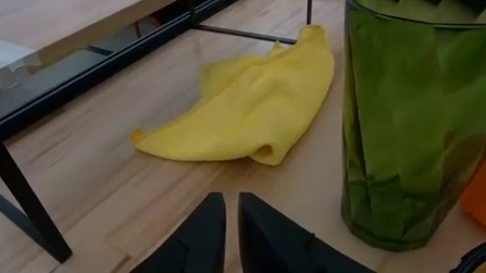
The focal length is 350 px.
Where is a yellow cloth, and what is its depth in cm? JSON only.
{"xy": [248, 120], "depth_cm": 31.8}
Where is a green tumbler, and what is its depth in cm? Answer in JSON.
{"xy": [471, 26], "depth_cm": 12.7}
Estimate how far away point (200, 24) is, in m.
0.60
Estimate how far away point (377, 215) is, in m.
0.22
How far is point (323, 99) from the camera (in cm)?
36.3
